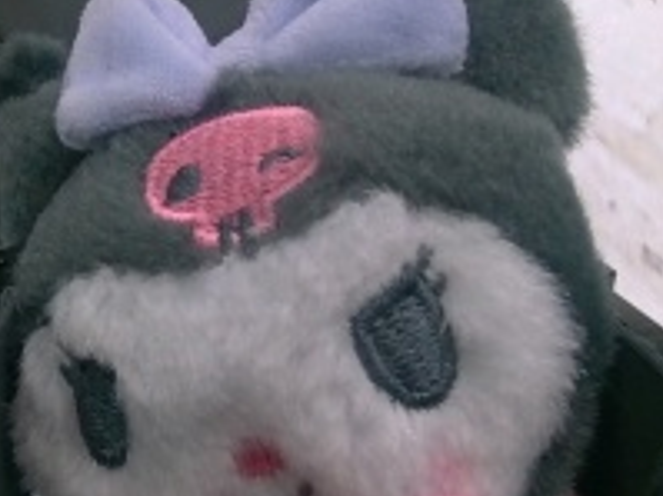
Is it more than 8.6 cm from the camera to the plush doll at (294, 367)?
Nope
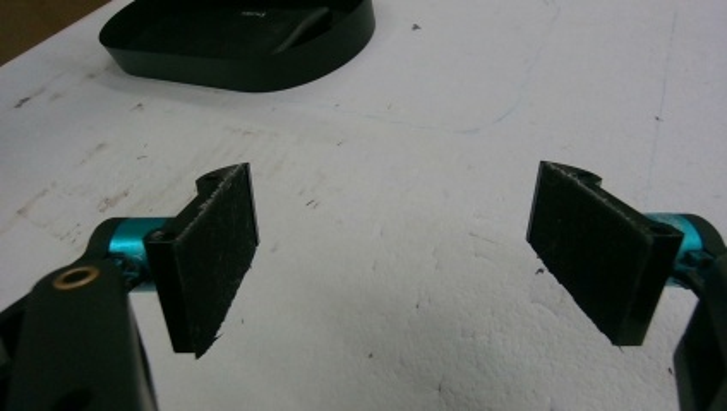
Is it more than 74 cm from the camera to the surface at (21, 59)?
Nope
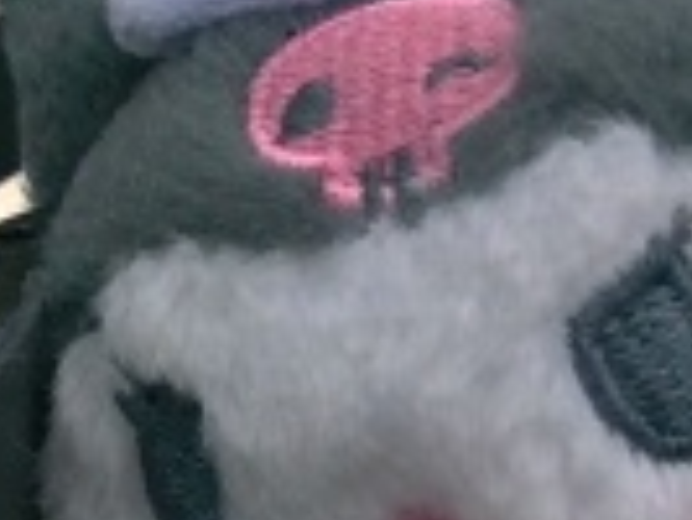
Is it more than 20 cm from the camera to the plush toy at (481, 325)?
Nope
